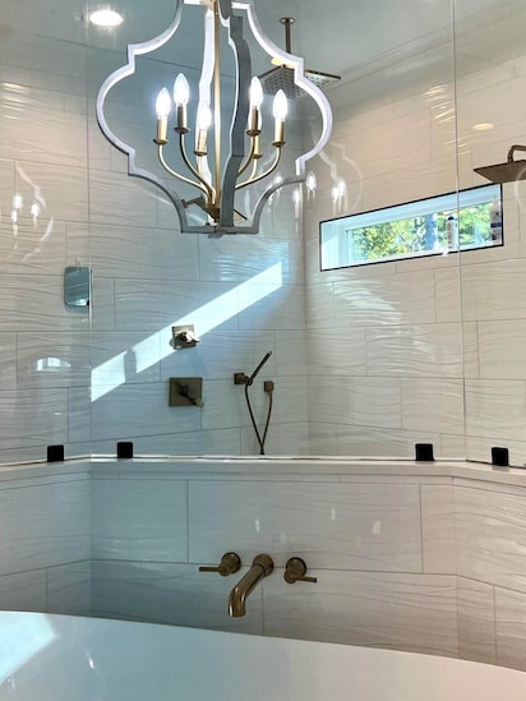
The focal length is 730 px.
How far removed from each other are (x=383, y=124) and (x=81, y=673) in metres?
1.85

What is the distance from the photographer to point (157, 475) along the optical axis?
2.37 metres

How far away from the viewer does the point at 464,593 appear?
6.89 ft

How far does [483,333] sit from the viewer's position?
2.16 meters

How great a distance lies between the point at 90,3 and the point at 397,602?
216 centimetres

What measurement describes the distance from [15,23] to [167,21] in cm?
51

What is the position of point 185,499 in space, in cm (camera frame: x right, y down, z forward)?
(-25, 47, 234)

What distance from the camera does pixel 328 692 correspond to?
1938 mm

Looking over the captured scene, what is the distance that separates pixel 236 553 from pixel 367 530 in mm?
414

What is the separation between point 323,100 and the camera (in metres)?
2.20

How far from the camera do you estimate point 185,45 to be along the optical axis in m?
2.10

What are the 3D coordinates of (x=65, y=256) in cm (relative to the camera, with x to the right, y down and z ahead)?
(-67, -32, 244)

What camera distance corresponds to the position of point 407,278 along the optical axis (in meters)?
2.24

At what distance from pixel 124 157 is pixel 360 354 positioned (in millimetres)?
1024

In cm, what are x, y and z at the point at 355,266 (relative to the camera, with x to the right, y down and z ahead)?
(29, -27, 229)

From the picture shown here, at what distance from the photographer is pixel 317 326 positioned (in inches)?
90.7

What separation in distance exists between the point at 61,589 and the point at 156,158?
4.62ft

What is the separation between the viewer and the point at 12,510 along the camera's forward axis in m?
2.29
